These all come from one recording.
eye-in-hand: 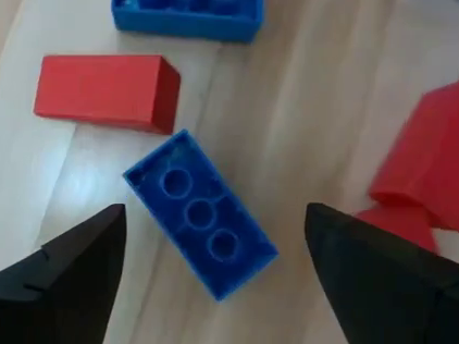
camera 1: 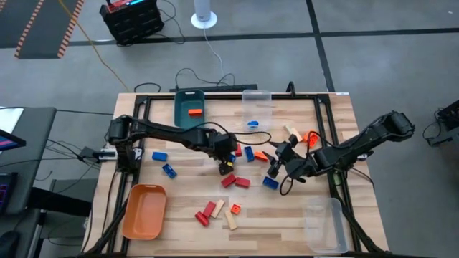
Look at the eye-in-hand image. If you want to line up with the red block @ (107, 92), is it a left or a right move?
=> It's left for the red block @ (107, 92).
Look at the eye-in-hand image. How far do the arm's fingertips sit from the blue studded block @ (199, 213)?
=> The blue studded block @ (199, 213) is 3.6 centimeters away.
